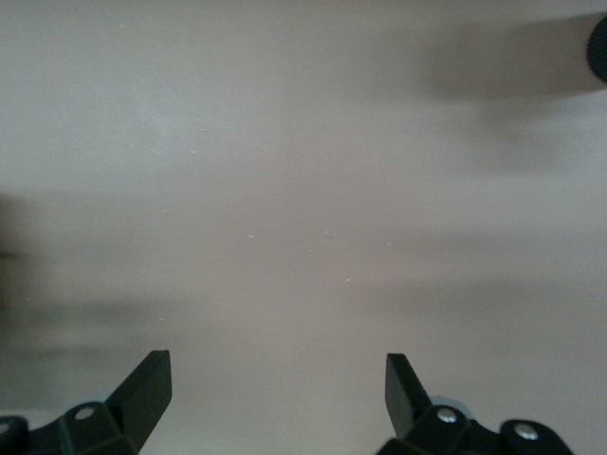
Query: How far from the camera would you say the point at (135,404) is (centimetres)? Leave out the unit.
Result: 11.8
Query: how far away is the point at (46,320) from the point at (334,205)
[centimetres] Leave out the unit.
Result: 48.5
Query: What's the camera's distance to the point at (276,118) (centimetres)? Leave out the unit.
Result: 50.3
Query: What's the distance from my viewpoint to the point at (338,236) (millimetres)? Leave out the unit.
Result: 530
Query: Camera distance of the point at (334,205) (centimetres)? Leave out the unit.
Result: 52.2
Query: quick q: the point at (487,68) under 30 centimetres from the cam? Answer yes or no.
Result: no
